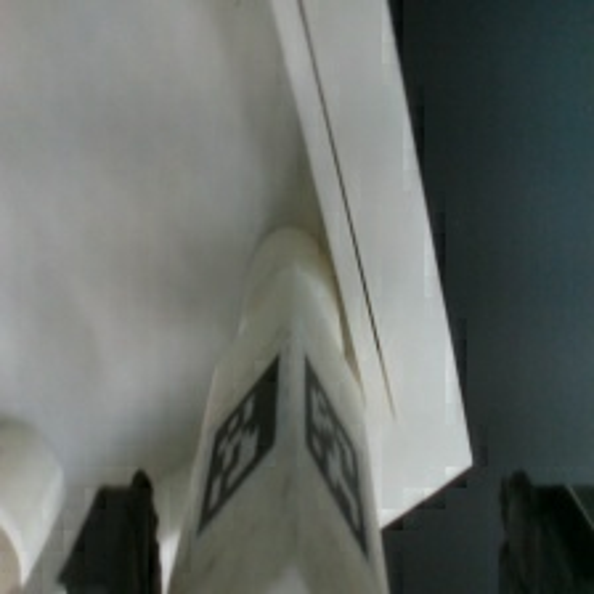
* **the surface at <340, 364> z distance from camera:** 117 mm
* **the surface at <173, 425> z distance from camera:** 164 mm
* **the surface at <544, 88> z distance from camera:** 145 mm
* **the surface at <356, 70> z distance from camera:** 114 mm
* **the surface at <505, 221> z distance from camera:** 154 mm
